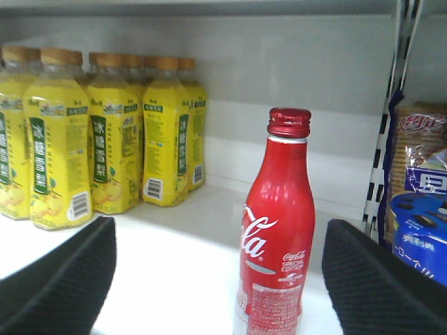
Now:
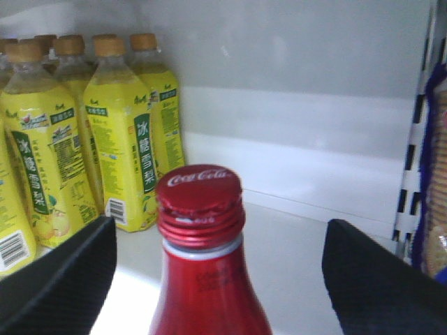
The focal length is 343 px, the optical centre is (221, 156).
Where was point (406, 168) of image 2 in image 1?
[373, 166]
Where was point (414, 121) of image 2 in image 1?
[380, 132]
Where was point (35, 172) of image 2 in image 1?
[103, 148]
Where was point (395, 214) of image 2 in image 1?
[365, 202]
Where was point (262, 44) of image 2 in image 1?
[276, 72]
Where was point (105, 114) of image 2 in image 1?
[161, 111]
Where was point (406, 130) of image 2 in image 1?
[375, 138]
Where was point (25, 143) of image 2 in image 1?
[101, 125]
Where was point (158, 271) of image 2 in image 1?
[191, 230]
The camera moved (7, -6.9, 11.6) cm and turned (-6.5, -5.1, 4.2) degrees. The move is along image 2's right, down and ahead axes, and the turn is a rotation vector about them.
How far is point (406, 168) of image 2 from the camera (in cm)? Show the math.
Match in image 1: (373, 166)
Lens distortion: small
Corrected for the turn = (373, 166) rotated by (6.5, 5.1, -4.2) degrees = (411, 114)
Disparity in y = 114 - 168 = -54 px
Pixels from centre = 114 - 156 = -42 px
Depth = (focal length × move down - pixels from centre × move ahead) / disparity = (343 × (-6.9) - (-42) × 11.6) / (-54) = (-2366.7 - (-487.2)) / (-54) = -1879.5 / (-54) = 34.8 cm
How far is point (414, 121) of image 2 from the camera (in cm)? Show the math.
Match in image 1: (380, 132)
Lens distortion: small
Corrected for the turn = (380, 132) rotated by (6.5, 5.1, -4.2) degrees = (418, 77)
Disparity in y = 77 - 121 = -44 px
Pixels from centre = 77 - 156 = -79 px
Depth = (focal length × move down - pixels from centre × move ahead) / disparity = (343 × (-6.9) - (-79) × 11.6) / (-44) = (-2366.7 - (-916.4)) / (-44) = -1450.3 / (-44) = 33.0 cm
